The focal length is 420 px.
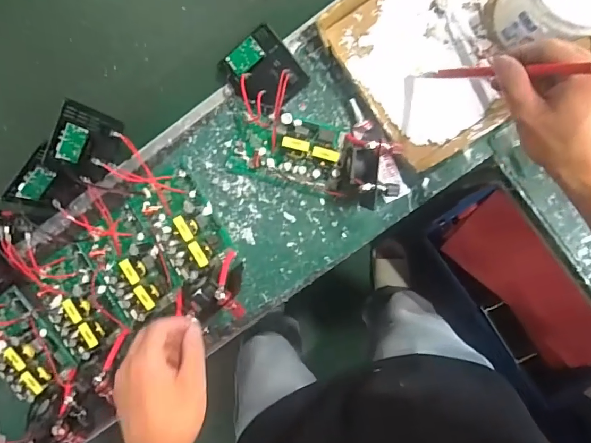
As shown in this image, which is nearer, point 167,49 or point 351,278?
point 167,49

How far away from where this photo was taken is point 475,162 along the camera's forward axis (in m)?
0.562

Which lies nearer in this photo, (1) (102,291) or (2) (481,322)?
(1) (102,291)

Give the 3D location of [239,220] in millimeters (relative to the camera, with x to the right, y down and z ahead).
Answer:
(-77, -2, 579)

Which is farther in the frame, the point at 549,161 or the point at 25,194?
the point at 25,194

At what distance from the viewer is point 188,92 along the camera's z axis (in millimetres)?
581

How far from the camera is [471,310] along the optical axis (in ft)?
3.411

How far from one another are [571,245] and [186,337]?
1.624 ft

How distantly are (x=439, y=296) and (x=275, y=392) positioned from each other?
0.671 metres

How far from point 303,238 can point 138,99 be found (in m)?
0.299

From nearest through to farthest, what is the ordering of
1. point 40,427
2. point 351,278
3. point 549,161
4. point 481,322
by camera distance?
point 549,161
point 40,427
point 481,322
point 351,278

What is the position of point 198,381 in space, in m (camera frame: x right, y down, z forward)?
(-0.087, 0.143, 0.376)

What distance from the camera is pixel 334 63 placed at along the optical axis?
56.1 centimetres

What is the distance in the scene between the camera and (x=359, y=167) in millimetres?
506

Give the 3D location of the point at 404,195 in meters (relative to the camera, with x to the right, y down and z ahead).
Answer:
(0.146, -0.035, 0.561)

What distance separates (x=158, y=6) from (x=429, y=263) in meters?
0.861

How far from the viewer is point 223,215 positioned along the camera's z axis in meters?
0.579

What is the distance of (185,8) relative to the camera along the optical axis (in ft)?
1.874

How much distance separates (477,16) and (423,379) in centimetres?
46.3

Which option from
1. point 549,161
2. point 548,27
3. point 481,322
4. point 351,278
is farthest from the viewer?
point 351,278

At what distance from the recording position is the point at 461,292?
3.483ft

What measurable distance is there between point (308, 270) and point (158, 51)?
36.7 cm

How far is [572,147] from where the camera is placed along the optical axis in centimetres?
33.9
